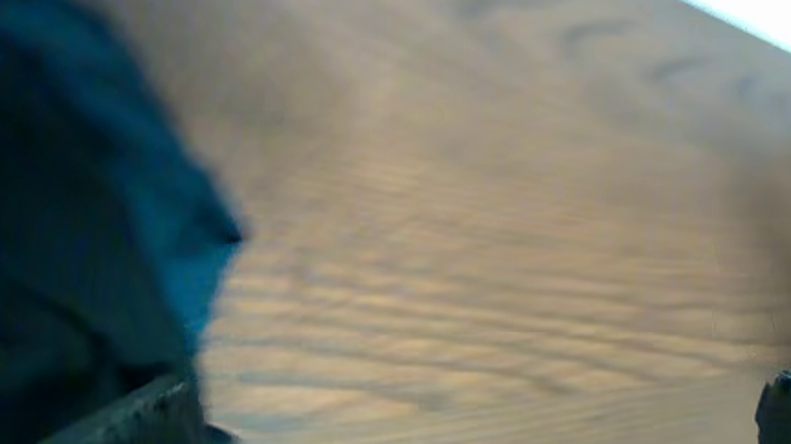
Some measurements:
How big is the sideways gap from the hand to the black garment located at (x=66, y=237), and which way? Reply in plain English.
112 mm to the left or so.
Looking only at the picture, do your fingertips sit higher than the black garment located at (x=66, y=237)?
No.
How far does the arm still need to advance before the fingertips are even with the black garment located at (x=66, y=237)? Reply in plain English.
68 mm in the pointing direction.
